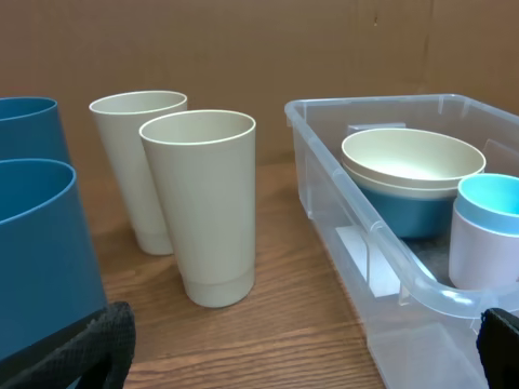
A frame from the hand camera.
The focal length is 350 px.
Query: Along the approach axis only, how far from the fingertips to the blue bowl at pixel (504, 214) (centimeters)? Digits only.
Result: 17.0
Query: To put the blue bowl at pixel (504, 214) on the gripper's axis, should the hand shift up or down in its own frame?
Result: down
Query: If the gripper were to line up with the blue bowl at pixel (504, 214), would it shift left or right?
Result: right
